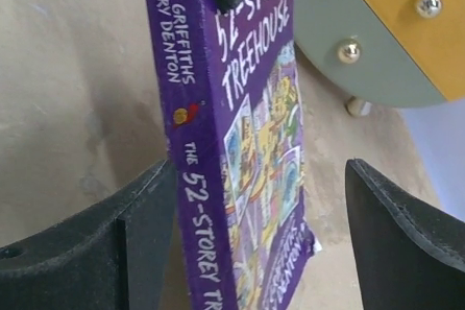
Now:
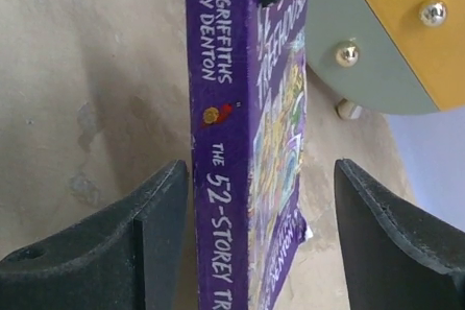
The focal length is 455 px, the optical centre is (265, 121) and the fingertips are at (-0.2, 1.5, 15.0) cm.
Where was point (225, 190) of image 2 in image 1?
[202, 188]
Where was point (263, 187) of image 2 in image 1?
[248, 190]
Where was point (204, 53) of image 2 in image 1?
[168, 57]
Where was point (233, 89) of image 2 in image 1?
[196, 89]
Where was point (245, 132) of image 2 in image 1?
[213, 129]
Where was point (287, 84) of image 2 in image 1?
[274, 94]
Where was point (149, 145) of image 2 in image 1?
[154, 147]
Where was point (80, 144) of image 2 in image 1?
[88, 147]
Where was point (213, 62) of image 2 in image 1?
[176, 65]
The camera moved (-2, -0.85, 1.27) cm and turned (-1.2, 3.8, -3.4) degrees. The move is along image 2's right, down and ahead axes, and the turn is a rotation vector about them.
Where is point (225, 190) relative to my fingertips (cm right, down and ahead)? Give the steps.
Same point in image 1: (202, 188)
Lens distortion: small
Without the rotation = (202, 188) rotated by (1.2, -3.8, 3.4) degrees = (168, 174)
Parallax in x = 168 − 225 = -57 px
Pixels from centre = 168 − 265 = -97 px
Depth = (focal length × move right − pixels from centre × move ahead) ÷ parallax = (455 × (-2) − (-97) × 1.27) ÷ (-57) = (-910 − (-123.19)) ÷ (-57) = -786.81 ÷ (-57) = 13.8 cm
Right of the camera = (x − centre x) × depth ÷ focal length = (225 − 265) × 13.8 ÷ 455 = -1.2 cm
Down from the camera = (y − centre y) × depth ÷ focal length = (190 − 121) × 13.8 ÷ 455 = 2.1 cm
From the fingertips = (right, down, depth) − fingertips = (-1.2, 2.1, 13.8) − (-0.2, 1.5, 15.0) = (-1.0, 0.6, -1.2) cm
Would the fingertips close on that exact spot? yes
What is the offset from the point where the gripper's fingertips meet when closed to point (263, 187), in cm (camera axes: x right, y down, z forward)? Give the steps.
Same point in image 1: (248, 190)
Lens distortion: small
Without the rotation = (248, 190) rotated by (1.2, -3.8, 3.4) degrees = (214, 179)
Parallax in x = 214 − 263 = -49 px
Pixels from centre = 214 − 265 = -51 px
Depth = (focal length × move right − pixels from centre × move ahead) ÷ parallax = (455 × (-2) − (-51) × 1.27) ÷ (-49) = (-910 − (-64.77)) ÷ (-49) = -845.23 ÷ (-49) = 17.2 cm
Right of the camera = (x − centre x) × depth ÷ focal length = (263 − 265) × 17.2 ÷ 455 = -0.1 cm
Down from the camera = (y − centre y) × depth ÷ focal length = (187 − 121) × 17.2 ÷ 455 = 2.5 cm
From the fingertips = (right, down, depth) − fingertips = (-0.1, 2.5, 17.2) − (-0.2, 1.5, 15.0) = (0.1, 1.0, 2.2) cm
Would the fingertips close on that exact spot? no
